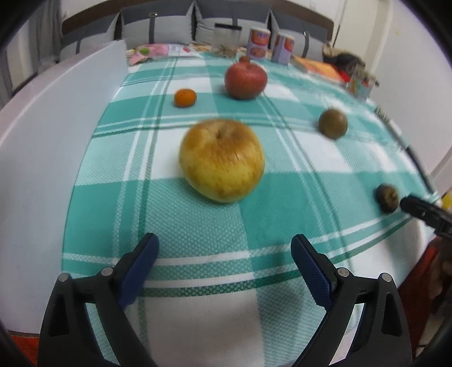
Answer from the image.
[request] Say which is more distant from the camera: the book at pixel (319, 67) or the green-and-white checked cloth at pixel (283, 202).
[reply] book
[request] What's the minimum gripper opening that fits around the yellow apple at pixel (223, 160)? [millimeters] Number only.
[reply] 61
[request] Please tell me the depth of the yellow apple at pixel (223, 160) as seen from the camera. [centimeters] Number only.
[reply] 11
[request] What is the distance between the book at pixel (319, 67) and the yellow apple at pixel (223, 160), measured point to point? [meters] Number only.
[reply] 0.70
